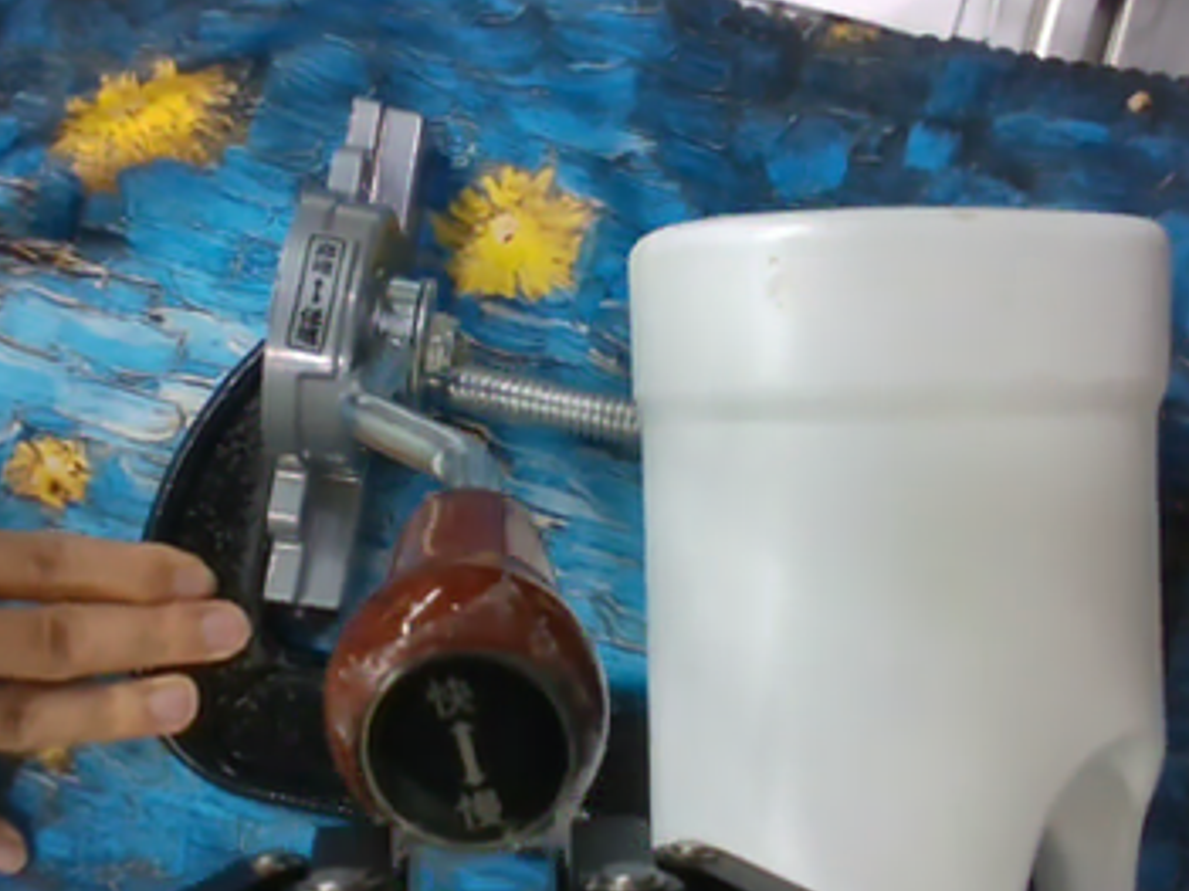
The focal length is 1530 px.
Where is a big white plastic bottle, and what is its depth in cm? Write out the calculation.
Pixel: (902, 360)
Opposite edges: (652, 626), (1156, 626)
Size in pixels = 1156 - 652 = 504 px
Real size: about 11.7 cm
Distance = focal length * real size / size in pixels = 1530 * 11.7 / 504 = 35.5 cm
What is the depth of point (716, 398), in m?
0.344
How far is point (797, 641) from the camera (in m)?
0.340
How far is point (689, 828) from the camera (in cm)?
36.1
